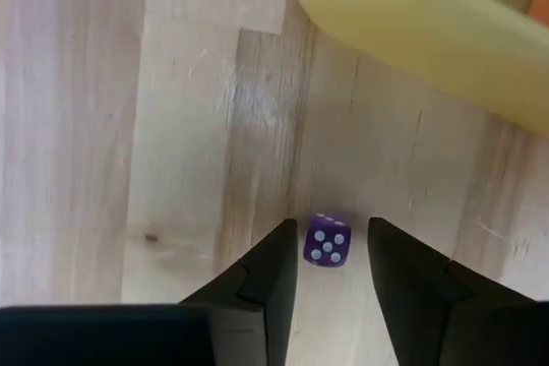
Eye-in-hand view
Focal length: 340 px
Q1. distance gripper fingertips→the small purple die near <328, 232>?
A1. 0.2 in.

